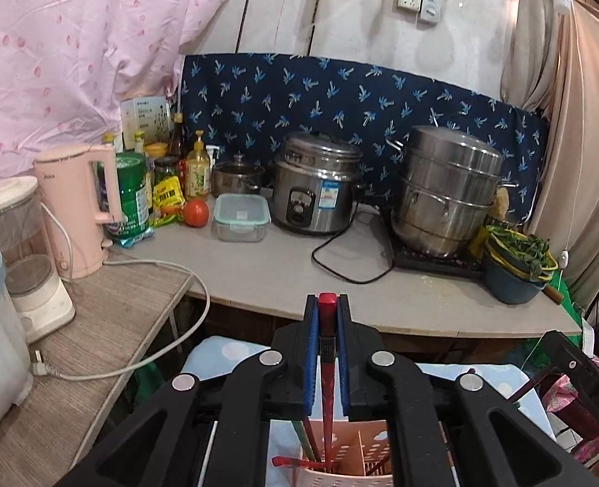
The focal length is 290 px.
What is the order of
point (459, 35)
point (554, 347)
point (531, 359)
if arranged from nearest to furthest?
point (554, 347) → point (531, 359) → point (459, 35)

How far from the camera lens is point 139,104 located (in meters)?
0.753

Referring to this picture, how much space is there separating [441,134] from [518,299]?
491 millimetres

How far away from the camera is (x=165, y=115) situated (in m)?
0.905

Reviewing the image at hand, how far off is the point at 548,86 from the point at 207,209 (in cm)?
132.1

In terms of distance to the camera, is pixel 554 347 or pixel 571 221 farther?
pixel 571 221

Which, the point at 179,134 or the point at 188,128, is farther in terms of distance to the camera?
the point at 188,128

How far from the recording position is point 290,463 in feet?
0.512

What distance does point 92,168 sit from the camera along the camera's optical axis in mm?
424

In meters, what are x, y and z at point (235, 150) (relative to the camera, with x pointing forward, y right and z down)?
(1.042, -0.253, -0.354)

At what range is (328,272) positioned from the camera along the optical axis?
0.665 metres

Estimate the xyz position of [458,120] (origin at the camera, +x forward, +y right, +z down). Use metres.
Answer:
(0.834, 0.562, -0.436)

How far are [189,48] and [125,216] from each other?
73.4cm

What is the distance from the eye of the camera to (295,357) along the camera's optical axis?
0.085 metres

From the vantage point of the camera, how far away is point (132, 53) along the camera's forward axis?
23.74 inches

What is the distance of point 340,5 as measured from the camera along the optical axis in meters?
0.790

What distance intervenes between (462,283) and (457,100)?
63.6cm
